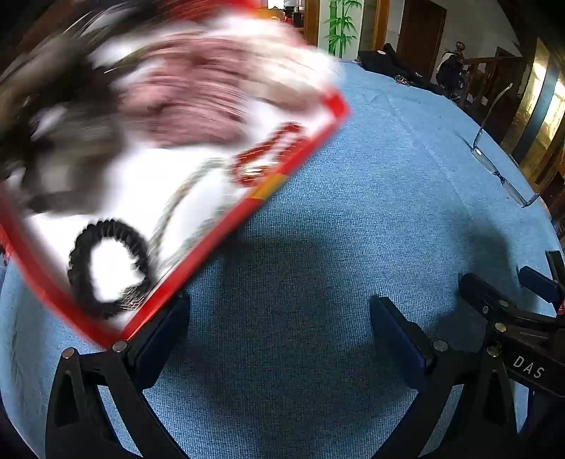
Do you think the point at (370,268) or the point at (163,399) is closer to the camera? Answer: The point at (163,399)
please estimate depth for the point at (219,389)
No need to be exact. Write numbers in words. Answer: Three inches
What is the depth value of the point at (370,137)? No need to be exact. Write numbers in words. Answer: Eight inches
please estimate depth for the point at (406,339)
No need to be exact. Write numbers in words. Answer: Three inches
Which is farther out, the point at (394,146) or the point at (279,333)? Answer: The point at (394,146)
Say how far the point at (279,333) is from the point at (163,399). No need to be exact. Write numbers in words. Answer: Three inches
